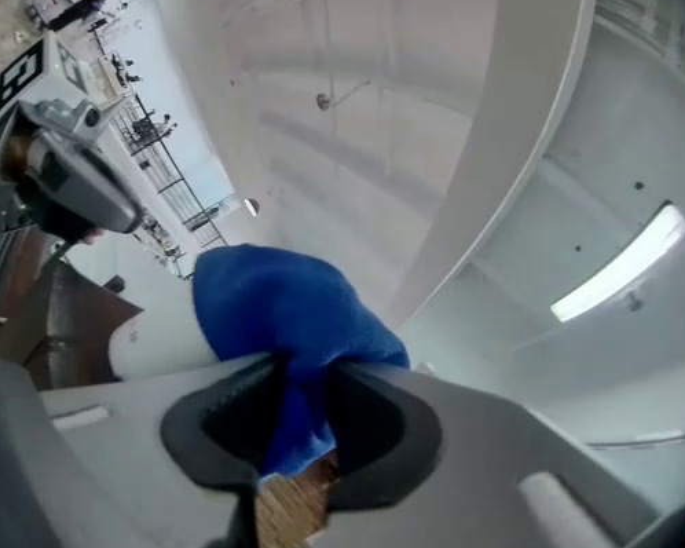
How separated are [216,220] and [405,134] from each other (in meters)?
6.308

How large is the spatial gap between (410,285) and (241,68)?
5.198 metres

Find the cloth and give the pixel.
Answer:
(279, 299)

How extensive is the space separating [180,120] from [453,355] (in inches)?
300.40

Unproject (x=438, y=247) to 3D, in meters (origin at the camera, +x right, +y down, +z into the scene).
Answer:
(0.487, -0.128, 1.028)

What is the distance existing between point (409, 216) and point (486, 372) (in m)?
2.312

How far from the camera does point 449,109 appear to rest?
62.52 inches

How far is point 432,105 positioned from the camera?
1.657 metres

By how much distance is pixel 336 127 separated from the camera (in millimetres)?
2640

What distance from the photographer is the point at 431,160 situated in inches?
83.66

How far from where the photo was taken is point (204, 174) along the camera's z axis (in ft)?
16.117

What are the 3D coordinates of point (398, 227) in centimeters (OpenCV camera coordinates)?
(87.8, -70.3, 319.0)

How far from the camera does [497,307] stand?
8.696ft

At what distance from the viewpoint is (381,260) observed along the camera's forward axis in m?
3.997

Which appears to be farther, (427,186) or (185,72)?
(185,72)

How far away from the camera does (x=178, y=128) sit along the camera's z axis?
3638 mm
